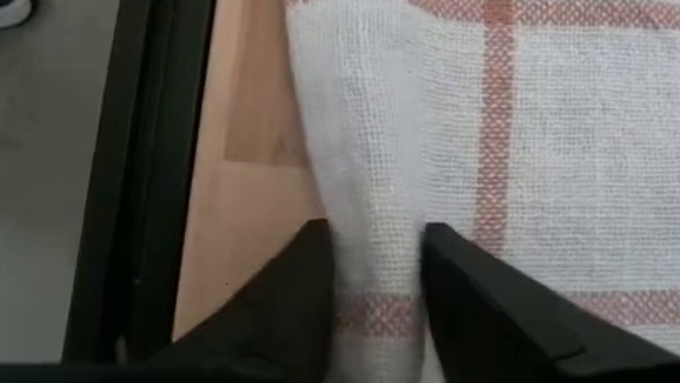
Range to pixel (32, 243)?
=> roughly 69.8 cm
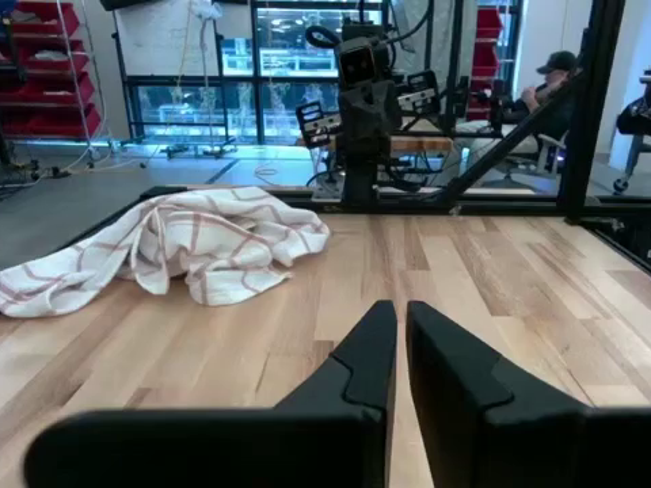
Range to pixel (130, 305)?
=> roughly 49.6 cm
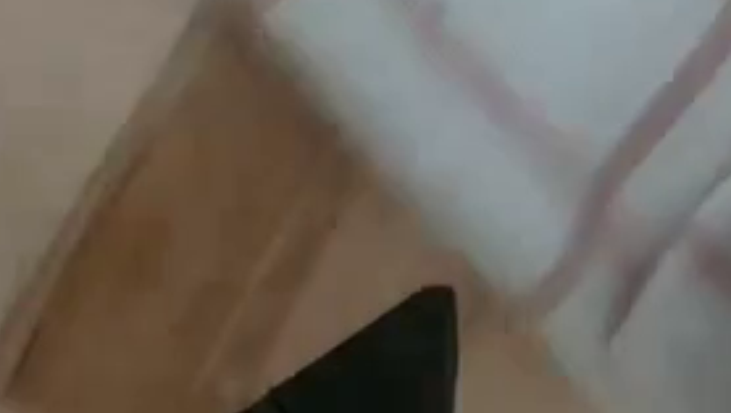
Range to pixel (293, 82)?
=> roughly 15.7 cm
